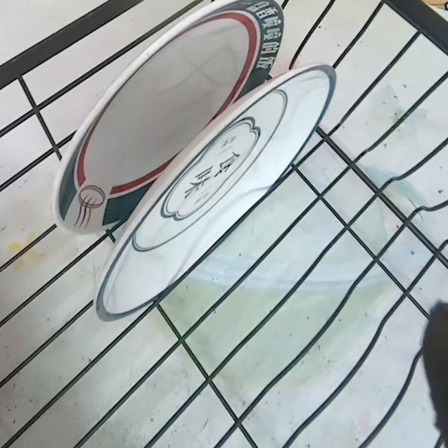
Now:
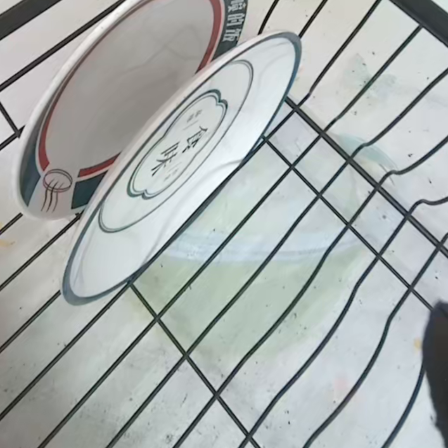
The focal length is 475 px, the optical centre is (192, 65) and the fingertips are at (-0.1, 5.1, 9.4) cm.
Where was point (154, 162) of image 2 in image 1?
[188, 185]
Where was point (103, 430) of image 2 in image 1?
out of view
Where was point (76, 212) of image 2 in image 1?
[106, 228]
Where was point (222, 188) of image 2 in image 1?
[250, 214]
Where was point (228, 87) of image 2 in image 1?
[262, 115]
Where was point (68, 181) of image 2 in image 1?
[101, 198]
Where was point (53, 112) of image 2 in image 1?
[94, 131]
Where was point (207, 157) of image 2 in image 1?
[236, 182]
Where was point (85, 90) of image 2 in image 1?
[124, 111]
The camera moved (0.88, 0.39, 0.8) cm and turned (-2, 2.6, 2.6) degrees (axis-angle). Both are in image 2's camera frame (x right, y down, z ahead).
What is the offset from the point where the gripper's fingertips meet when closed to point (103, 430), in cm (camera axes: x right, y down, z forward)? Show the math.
Same point in image 1: out of view, so can't triangulate
Depth: about 28.3 cm
Right of the camera: about -5.3 cm
Down from the camera: about 20.4 cm
Offset = (right, down, depth) - fingertips = (-5.3, 20.4, 28.3) - (-0.1, 5.1, 9.4) = (-5.2, 15.3, 18.9) cm
Is that point where the fingertips would close? no
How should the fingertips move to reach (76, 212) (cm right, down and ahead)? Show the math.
Same point in image 1: (106, 228)
Lens distortion: small
Without the rotation = (106, 228) rotated by (2, -2.6, -2.6) degrees = (92, 215)
Shift in x = 92 - 76 = 16 px
Pixels from centre = 92 - 192 = -100 px
Depth = (focal length * move right - pixels from centre * move ahead) / shift = (475 * 0.88 - (-100) * 0.8) / 16 = (418 - (-80)) / 16 = 498 / 16 = 31.1 cm
Right of the camera: about -7.6 cm
Down from the camera: about 9.0 cm
Offset = (right, down, depth) - fingertips = (-7.6, 9.0, 31.1) - (-0.1, 5.1, 9.4) = (-7.5, 3.9, 21.7) cm
Is that point where the fingertips would close? no
